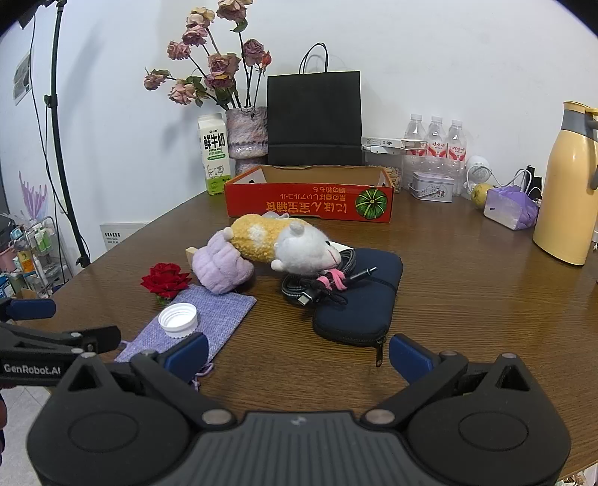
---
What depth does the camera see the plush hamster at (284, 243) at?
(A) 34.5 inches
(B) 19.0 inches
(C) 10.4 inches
C

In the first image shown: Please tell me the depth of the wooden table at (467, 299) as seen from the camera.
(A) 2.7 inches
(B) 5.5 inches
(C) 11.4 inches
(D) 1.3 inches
C

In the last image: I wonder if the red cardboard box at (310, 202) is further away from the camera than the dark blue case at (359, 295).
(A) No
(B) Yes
B

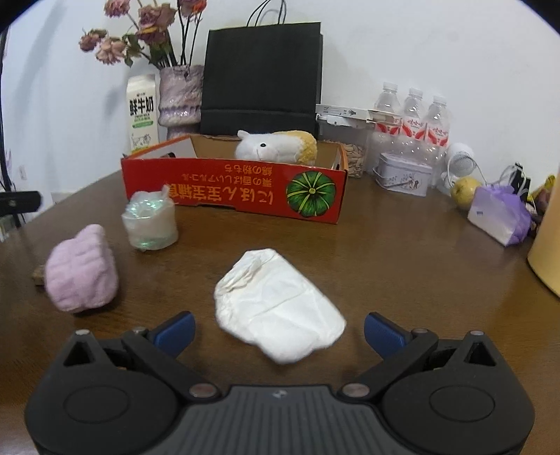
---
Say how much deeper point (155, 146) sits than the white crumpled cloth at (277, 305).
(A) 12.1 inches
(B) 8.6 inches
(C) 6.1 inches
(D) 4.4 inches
B

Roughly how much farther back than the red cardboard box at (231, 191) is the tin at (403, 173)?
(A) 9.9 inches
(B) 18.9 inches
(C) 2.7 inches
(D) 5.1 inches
D

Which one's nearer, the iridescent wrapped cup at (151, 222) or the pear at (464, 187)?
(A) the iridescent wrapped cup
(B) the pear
A

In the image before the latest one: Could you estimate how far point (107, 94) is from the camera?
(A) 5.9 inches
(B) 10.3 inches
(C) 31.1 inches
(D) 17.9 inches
C

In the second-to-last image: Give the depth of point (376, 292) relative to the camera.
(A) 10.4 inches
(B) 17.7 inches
A

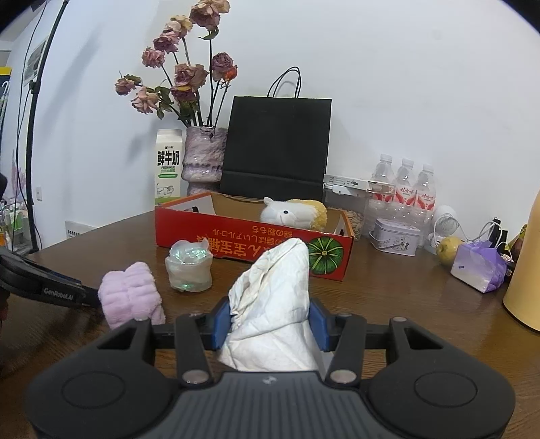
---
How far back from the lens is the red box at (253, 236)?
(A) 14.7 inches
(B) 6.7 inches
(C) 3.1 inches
A

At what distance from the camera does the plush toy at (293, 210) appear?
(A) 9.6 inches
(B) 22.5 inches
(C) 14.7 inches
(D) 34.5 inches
C

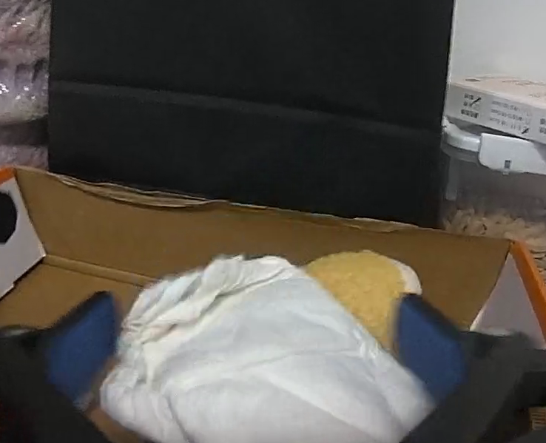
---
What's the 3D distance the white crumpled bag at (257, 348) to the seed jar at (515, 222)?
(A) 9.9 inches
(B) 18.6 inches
A

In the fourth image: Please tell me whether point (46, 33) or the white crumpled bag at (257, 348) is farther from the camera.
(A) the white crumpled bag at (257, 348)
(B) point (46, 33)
B

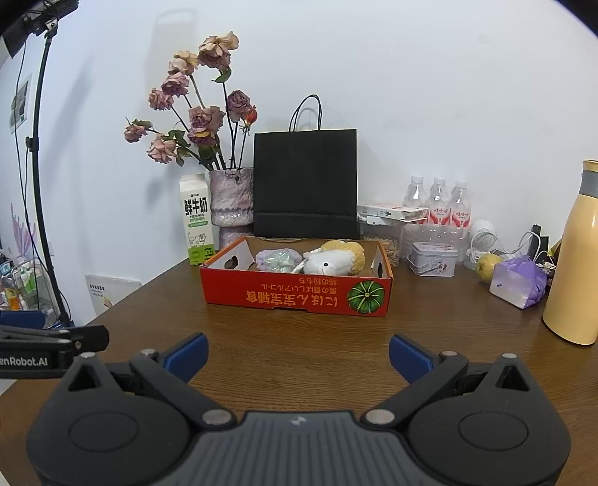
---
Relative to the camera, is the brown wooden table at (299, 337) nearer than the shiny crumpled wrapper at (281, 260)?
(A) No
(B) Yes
B

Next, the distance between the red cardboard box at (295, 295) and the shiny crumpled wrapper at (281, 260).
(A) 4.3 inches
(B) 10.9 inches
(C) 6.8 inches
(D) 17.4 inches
A

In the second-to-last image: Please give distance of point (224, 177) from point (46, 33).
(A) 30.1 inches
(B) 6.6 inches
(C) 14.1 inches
B

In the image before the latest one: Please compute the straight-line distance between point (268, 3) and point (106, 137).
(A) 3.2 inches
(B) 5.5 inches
B

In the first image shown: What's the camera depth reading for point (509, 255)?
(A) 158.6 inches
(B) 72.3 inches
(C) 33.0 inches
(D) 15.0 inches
D

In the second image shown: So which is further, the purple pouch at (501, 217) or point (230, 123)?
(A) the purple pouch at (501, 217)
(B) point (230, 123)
B

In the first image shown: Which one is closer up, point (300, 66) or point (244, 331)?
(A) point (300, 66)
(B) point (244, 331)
B

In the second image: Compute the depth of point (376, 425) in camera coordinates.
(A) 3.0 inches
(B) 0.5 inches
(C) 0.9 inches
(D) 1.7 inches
D

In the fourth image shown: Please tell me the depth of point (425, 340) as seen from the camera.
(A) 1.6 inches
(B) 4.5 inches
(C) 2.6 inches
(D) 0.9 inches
B

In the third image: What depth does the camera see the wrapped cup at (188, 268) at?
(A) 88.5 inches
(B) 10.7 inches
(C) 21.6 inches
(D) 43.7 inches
B

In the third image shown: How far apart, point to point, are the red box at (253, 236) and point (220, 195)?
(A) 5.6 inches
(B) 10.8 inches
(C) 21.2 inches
B

